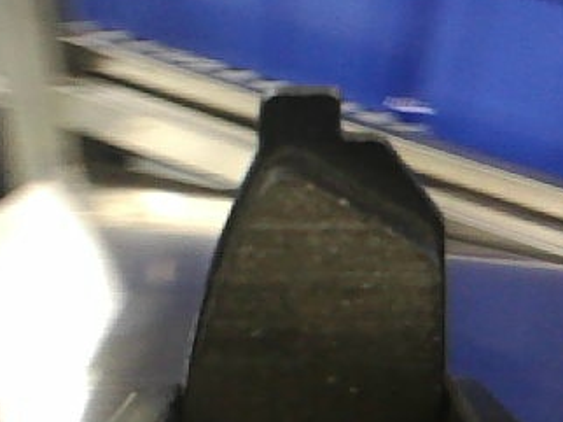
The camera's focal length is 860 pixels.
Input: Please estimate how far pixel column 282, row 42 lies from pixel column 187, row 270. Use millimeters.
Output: 293
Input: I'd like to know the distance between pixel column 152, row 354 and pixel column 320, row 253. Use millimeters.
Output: 447
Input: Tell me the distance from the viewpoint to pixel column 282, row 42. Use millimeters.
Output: 828
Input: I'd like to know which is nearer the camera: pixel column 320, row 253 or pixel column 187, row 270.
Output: pixel column 320, row 253
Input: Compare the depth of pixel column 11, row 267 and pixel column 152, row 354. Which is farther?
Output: pixel column 11, row 267
